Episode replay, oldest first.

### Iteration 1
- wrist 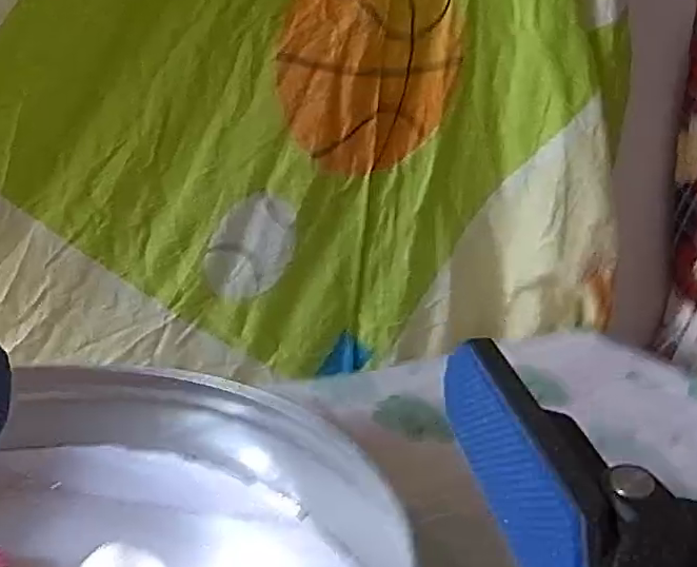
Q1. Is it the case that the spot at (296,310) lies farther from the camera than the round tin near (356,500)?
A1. yes

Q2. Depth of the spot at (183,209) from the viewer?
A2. 393 millimetres

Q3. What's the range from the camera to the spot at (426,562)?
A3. 272 millimetres

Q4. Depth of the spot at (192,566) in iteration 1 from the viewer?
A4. 258 millimetres

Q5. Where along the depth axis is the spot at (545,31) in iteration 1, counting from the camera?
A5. 425 millimetres


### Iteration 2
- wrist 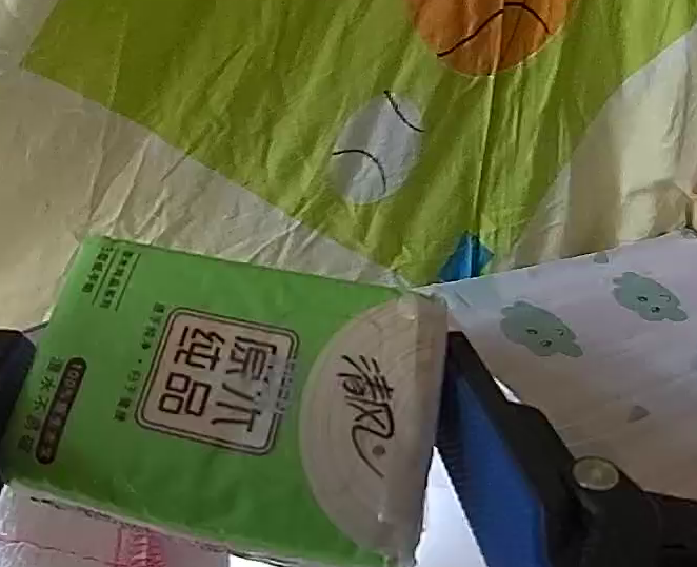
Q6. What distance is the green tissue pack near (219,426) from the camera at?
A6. 97 millimetres

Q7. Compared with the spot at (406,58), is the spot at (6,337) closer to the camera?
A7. yes

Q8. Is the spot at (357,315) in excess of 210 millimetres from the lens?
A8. no

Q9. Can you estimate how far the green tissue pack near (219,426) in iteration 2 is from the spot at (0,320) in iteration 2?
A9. 358 millimetres

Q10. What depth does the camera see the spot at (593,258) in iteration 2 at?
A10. 465 millimetres

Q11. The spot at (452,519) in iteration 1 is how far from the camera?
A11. 302 millimetres

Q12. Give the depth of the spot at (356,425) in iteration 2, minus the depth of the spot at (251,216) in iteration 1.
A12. -308 millimetres

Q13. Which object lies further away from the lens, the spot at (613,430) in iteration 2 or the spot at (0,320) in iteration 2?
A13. the spot at (0,320) in iteration 2

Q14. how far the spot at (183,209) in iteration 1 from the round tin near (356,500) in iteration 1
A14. 223 millimetres

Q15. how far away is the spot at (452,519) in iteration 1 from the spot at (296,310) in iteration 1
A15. 190 millimetres

